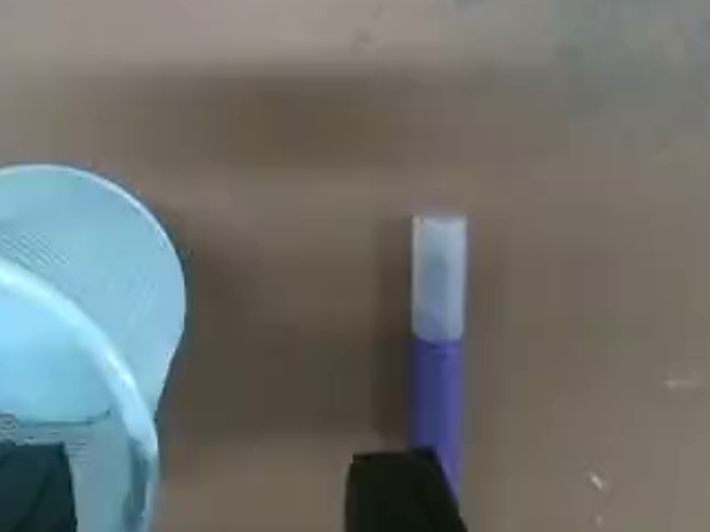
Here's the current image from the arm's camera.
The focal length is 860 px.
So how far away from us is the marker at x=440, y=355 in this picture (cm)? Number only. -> 26.1
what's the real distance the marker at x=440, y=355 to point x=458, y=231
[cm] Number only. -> 3.7
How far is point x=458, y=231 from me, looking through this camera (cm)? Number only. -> 25.5
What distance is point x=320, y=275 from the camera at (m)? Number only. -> 0.259
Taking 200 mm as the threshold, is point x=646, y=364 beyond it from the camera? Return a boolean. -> true
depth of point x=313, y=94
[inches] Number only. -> 9.6
